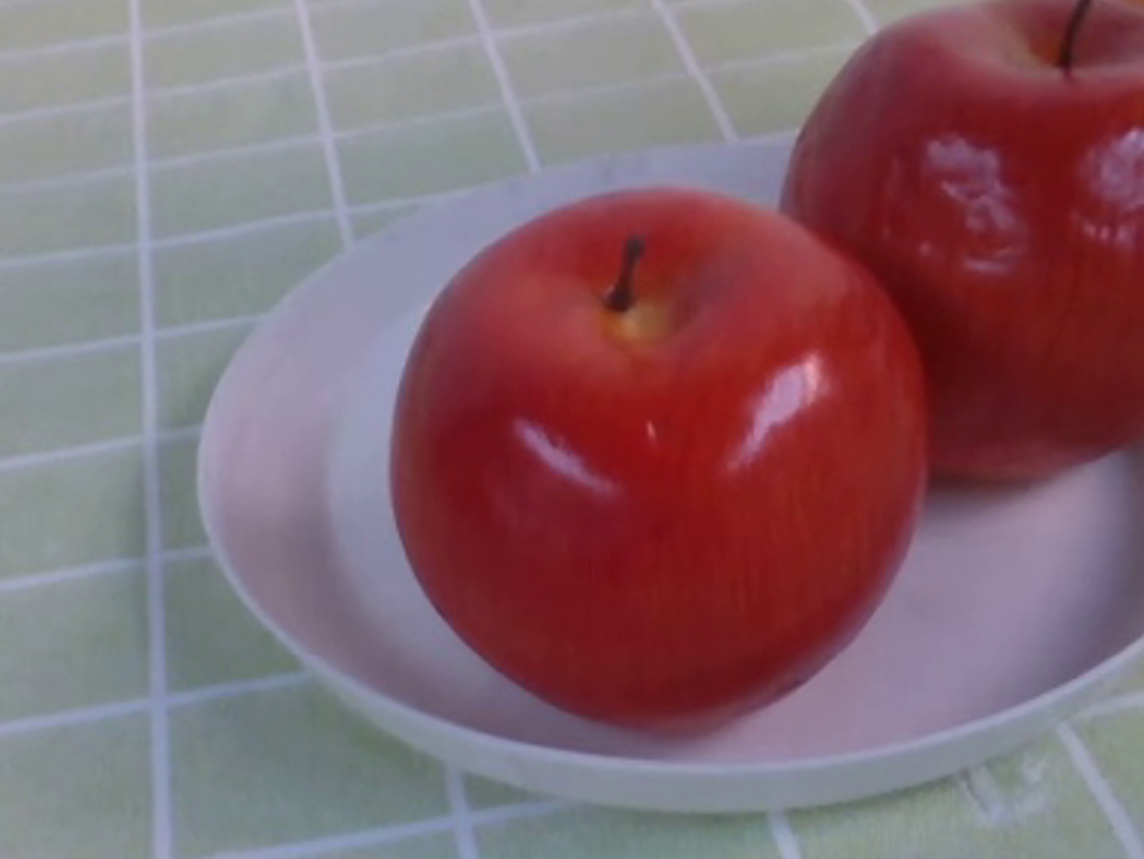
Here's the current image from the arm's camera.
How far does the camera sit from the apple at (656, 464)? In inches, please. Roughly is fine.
Roughly 10 inches
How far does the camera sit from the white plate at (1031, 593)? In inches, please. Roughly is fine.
Roughly 12 inches
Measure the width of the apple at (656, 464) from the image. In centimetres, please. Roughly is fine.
Roughly 8 centimetres
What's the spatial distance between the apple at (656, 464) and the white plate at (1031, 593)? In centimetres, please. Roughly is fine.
Roughly 10 centimetres
